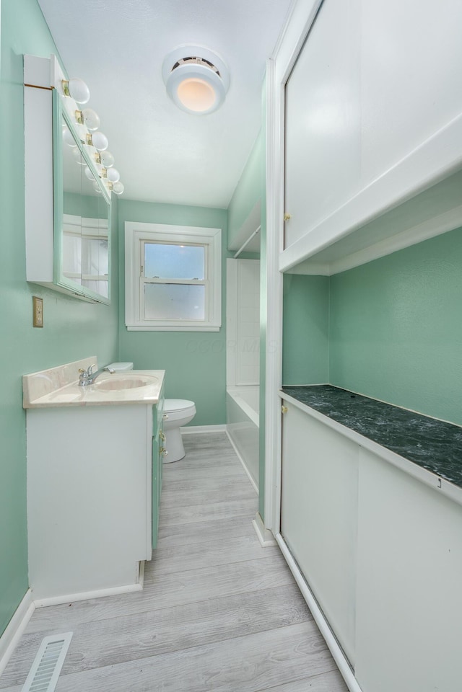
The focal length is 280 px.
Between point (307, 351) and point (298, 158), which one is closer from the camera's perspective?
point (298, 158)

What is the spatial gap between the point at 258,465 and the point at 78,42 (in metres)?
2.45

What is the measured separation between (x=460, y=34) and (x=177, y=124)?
176cm

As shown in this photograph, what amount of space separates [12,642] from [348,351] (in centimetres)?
172

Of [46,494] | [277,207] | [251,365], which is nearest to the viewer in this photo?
[46,494]

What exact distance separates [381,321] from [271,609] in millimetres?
1245

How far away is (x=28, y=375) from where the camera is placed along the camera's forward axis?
43.4 inches

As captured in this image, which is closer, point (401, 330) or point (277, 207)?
point (401, 330)

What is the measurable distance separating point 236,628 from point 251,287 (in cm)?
274

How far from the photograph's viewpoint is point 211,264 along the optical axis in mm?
3080

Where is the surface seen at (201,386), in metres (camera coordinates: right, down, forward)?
(-0.33, 0.45, 3.10)

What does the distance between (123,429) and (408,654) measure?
1.09 m

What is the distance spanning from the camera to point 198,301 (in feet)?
10.3

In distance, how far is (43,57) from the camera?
1.19 meters

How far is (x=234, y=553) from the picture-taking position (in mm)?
1408

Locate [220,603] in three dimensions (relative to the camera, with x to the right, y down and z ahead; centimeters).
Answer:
(-4, 106, 114)

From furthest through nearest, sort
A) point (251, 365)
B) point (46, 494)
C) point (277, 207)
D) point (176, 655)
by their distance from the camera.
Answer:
1. point (251, 365)
2. point (277, 207)
3. point (46, 494)
4. point (176, 655)

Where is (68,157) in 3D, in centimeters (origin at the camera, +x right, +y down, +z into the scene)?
(-76, -88, 130)

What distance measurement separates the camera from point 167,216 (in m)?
2.98

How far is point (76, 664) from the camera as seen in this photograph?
923 mm

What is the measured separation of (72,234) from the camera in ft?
4.48

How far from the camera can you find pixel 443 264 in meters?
0.89

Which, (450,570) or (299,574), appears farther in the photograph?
(299,574)
